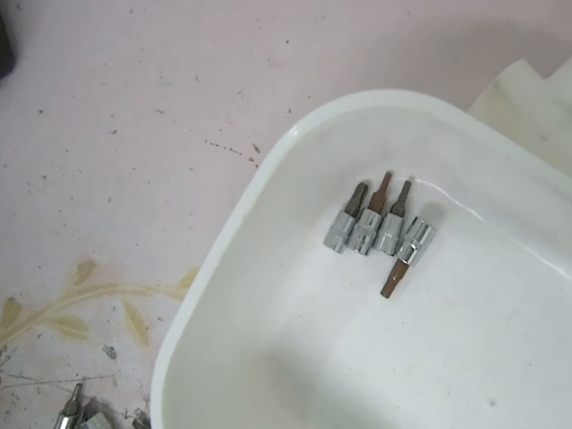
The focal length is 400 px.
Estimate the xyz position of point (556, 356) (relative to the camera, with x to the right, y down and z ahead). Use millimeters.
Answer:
(120, 58, 153)

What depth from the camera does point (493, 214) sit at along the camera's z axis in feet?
0.537

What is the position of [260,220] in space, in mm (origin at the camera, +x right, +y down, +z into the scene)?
(-8, 2, 157)

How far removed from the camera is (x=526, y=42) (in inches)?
6.75

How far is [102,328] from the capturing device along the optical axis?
0.254 m

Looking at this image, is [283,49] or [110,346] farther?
[110,346]

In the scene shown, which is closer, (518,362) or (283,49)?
(518,362)

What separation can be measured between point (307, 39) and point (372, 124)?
90mm

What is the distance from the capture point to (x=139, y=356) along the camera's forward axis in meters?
0.244

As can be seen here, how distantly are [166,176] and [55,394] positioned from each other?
0.453 feet

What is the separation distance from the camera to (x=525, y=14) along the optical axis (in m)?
0.172

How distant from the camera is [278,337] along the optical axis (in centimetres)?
20.6

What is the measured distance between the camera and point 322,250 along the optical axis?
0.199 metres

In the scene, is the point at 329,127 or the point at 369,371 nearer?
the point at 329,127

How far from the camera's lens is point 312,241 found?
19.8cm

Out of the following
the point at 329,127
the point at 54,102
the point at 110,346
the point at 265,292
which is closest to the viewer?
the point at 329,127

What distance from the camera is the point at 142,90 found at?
0.252 meters

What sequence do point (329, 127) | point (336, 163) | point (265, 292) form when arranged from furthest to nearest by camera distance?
point (265, 292)
point (336, 163)
point (329, 127)

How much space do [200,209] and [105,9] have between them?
119 mm

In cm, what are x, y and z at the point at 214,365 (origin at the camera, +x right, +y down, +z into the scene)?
(-2.9, 6.1, 18.0)

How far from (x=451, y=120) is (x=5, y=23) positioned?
0.278 metres

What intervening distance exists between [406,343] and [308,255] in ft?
0.204

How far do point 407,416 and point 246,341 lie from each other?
8.5cm
